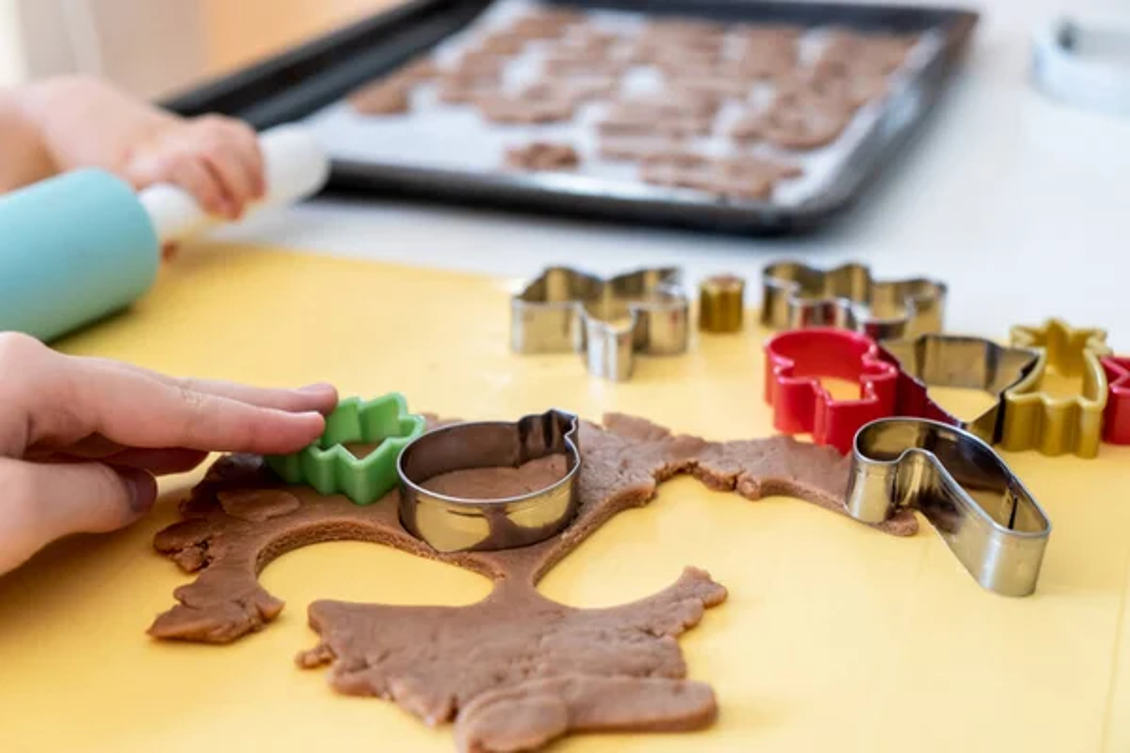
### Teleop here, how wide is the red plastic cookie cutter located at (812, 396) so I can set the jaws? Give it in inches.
1.7 inches

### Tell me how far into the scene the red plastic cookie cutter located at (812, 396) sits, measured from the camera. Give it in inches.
27.2 inches

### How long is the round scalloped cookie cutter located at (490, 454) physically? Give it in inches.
2.2 inches

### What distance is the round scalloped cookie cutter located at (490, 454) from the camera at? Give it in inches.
25.9 inches

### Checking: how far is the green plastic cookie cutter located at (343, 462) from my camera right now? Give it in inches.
25.1 inches

